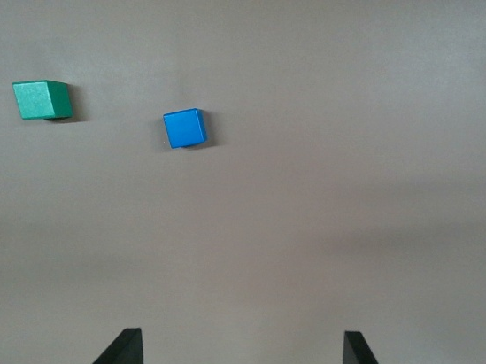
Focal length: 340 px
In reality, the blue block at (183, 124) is 54 millimetres wide.
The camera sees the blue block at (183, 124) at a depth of 492 millimetres.
